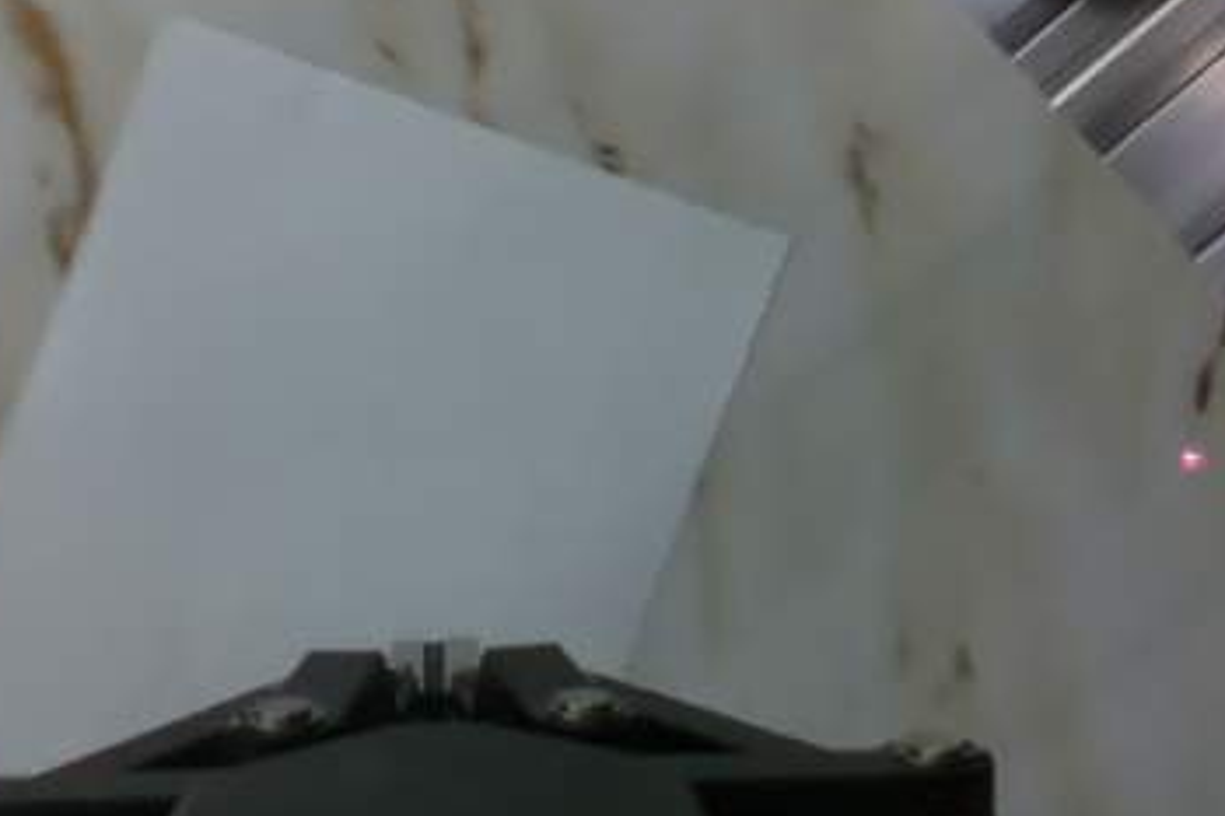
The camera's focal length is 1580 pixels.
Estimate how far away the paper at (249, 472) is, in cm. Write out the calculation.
Actual span ~ 20.4 cm
Edge pixels: (30, 386), (636, 624)
Span in the image = sqrt((636 - 30)**2 + (624 - 386)**2) = 651 px
Depth = focal length * actual span / span in the image = 1580 * 20.4 / 651 = 49.5 cm
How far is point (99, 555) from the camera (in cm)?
50.1
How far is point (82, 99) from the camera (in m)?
0.503
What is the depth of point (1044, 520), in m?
0.468
